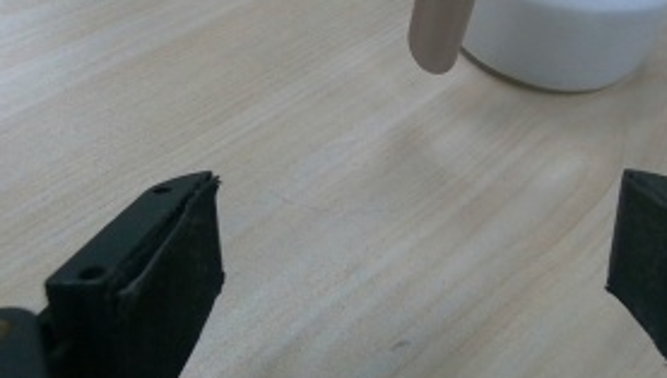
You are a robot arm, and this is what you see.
What's the camera depth reading for the spot at pixel (391, 126)?
The spot at pixel (391, 126) is at a depth of 6.7 inches.
Work out how far the spot at pixel (629, 126) is from the camera's viewpoint.
The spot at pixel (629, 126) sits 6.7 inches from the camera.
the camera and the spot at pixel (15, 239) more than 10 inches apart? Return a boolean.
false
I want to know how far the spot at pixel (552, 109) is from the camera.
From the viewpoint of this photo, the spot at pixel (552, 109) is 6.9 inches away.
Identify whichever of the spot at pixel (285, 210) and the spot at pixel (220, 39) lies farther from the camera.
Between the spot at pixel (285, 210) and the spot at pixel (220, 39), the greater distance from the camera belongs to the spot at pixel (220, 39).
Give an estimate of the distance between the spot at pixel (391, 126) and the spot at pixel (15, 239).
The spot at pixel (391, 126) and the spot at pixel (15, 239) are 4.4 inches apart.
Camera distance of the spot at pixel (282, 292)?
The spot at pixel (282, 292) is at a depth of 5.5 inches.
How far from the spot at pixel (282, 292) is the spot at pixel (285, 210)?
The segment joining the spot at pixel (285, 210) and the spot at pixel (282, 292) has a length of 1.0 inches.
